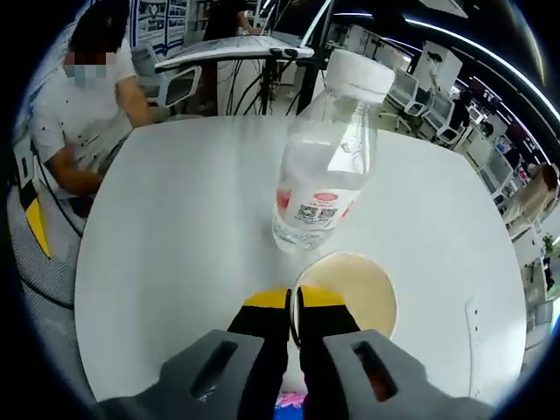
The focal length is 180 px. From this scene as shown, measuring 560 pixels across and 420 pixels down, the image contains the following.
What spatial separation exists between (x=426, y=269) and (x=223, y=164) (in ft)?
1.039

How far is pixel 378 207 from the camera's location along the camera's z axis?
0.783 feet

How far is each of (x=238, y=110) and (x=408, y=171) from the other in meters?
1.648

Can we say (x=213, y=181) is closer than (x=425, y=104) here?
Yes

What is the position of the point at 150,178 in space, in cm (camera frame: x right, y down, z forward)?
(-19.2, -3.5, 20.5)

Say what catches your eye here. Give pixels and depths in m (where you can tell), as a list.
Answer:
- seated person [83, 114]
- cup [354, 289]: 0.110 m
- bottle [328, 166]: 0.087 m

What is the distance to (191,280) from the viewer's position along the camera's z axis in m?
0.147

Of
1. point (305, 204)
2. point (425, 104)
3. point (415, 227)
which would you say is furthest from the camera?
point (425, 104)

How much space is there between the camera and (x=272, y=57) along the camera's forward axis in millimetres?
223

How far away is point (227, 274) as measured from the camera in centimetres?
15.8

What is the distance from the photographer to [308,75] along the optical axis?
0.385m

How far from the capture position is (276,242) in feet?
0.587

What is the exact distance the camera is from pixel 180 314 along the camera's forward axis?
4.91 inches

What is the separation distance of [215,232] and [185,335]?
112 mm

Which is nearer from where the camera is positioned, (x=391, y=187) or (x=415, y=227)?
(x=415, y=227)

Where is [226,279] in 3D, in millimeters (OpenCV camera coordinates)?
(-58, 70, 155)

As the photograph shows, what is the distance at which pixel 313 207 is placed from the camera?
0.349ft

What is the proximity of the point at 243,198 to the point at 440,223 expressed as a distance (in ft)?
1.073
